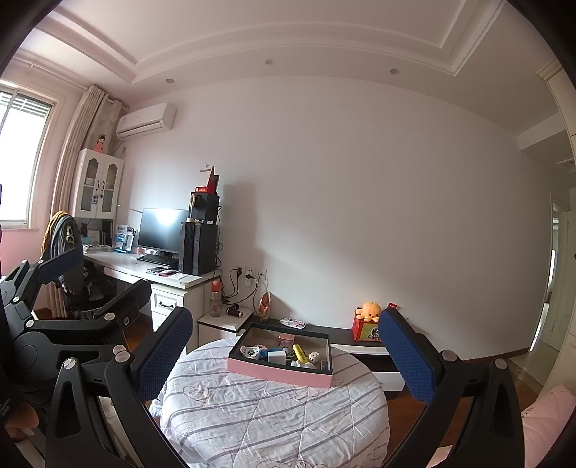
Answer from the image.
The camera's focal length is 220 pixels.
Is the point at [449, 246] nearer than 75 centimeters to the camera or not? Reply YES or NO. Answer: NO
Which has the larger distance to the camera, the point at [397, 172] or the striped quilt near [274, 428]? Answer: That's the point at [397, 172].
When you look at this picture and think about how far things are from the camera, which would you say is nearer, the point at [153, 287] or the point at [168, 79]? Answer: It's the point at [153, 287].
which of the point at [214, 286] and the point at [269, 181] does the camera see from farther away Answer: That's the point at [269, 181].
